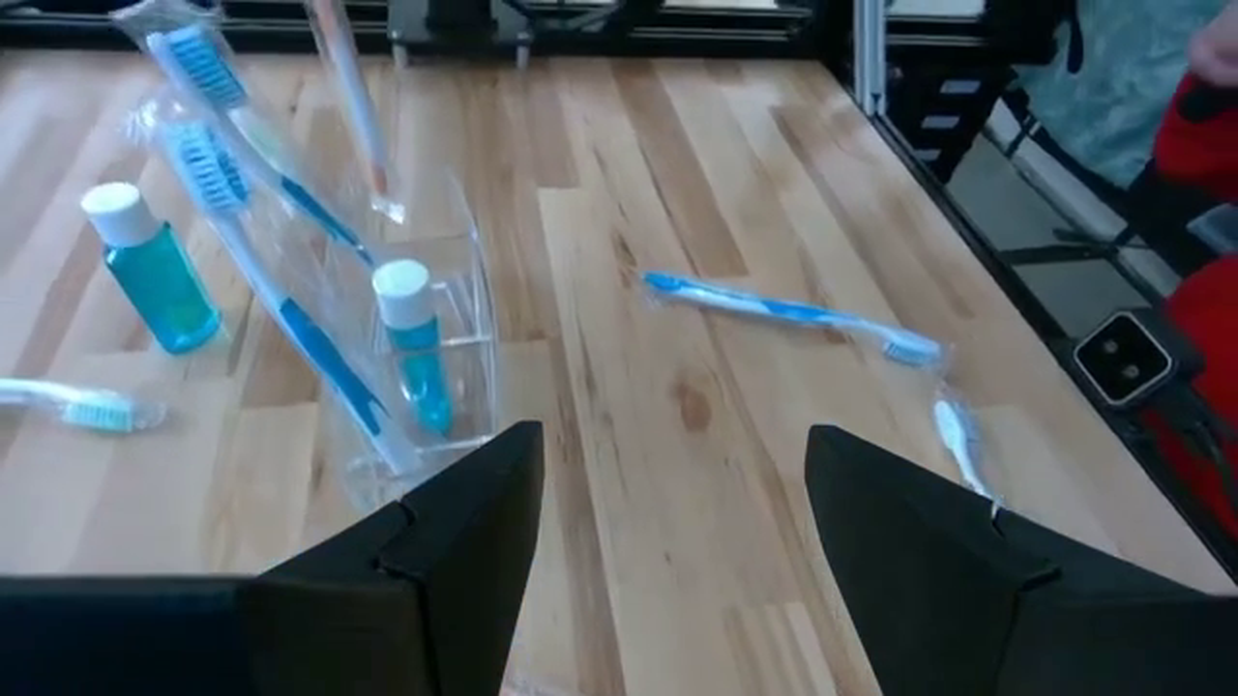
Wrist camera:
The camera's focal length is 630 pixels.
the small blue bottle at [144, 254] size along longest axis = 9.2 centimeters.
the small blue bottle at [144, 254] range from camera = 29.1 centimeters.
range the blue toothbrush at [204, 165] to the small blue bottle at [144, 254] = 12.9 centimeters.
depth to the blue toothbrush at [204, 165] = 19.9 centimeters.
